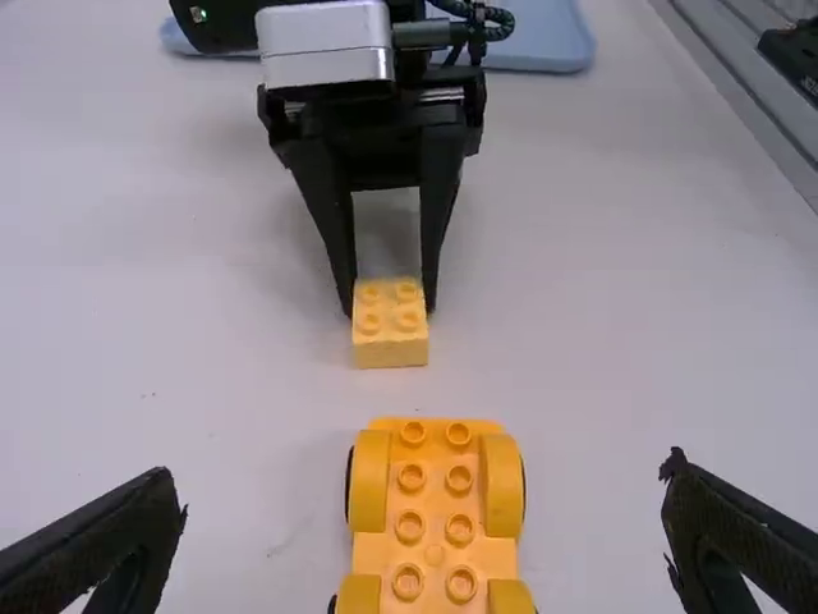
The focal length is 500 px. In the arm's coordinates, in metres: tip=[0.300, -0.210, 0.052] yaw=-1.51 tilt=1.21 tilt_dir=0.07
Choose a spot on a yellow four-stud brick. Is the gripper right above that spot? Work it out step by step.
Yellow four-stud brick: pixel (391, 343)
Where the gripper would land: (430, 591)
Offset right in the image ≈ -0.014 m
Offset up in the image ≈ 0.095 m
Image right, in the arm's axes = (cos(yaw), sin(yaw)) = (cos(-1.51), sin(-1.51)) = (0.061, -0.998)
Image up, in the arm's axes = (-sin(yaw), cos(yaw)) = (0.998, 0.061)
Move = offset right × image right + offset up × image up = -0.014 × (0.061, -0.998) + 0.095 × (0.998, 0.061) = (0.094, 0.020) m
New position = tip + move = (0.300, -0.210) + (0.094, 0.020) = (0.394, -0.190) m
Length of the move = √(0.094² + 0.020²) = 0.096 m
Lined up (within 0.02 m)? 0.096 ≥ 0.02, so no
